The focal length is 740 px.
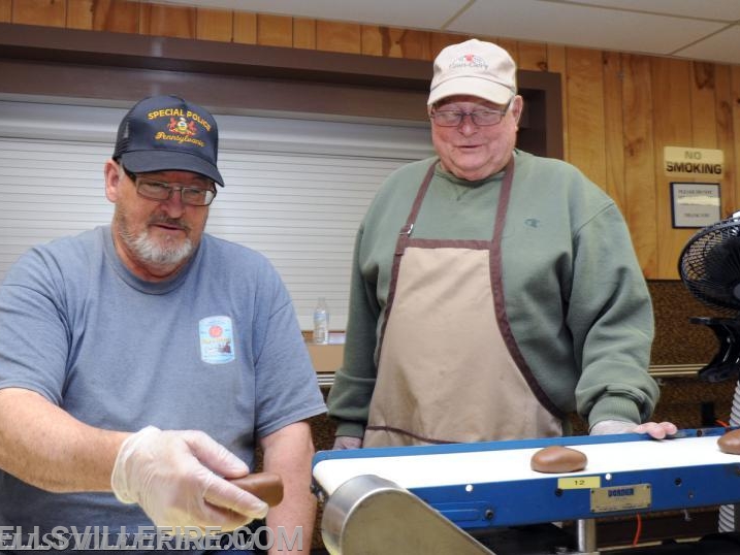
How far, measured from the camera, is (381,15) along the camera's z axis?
137 inches

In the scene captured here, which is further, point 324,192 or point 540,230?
point 324,192

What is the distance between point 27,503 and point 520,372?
1.01 metres

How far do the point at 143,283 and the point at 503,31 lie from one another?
8.91 feet

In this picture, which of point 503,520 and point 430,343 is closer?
point 503,520

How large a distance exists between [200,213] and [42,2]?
7.22ft

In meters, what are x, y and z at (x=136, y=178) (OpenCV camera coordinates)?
(-0.47, -0.20, 1.50)

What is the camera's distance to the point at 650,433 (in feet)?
4.24

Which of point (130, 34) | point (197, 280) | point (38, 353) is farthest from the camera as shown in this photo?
point (130, 34)

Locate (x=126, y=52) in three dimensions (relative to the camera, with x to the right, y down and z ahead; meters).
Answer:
(-1.06, -0.99, 3.25)

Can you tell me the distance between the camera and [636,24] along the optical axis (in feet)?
11.7

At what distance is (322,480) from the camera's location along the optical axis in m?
1.05

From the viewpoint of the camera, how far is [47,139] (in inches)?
137

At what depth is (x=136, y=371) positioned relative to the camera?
4.64ft

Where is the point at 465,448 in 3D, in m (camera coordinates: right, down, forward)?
(0.16, 0.28, 1.22)

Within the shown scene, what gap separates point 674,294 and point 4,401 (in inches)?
138

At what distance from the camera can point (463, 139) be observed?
69.2 inches

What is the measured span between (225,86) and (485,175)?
207 cm

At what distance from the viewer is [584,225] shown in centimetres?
166

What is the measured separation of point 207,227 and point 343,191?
2.34 ft

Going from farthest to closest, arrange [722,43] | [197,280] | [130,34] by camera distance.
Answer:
[722,43]
[130,34]
[197,280]

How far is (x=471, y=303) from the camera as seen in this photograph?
5.44ft

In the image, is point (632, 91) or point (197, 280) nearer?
point (197, 280)
